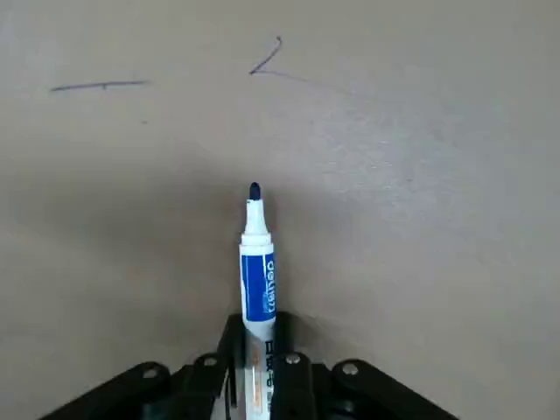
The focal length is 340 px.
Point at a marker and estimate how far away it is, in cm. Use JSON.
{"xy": [255, 247], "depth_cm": 13.6}
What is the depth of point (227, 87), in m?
0.149
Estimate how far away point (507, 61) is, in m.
0.148
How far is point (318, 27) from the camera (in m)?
0.147
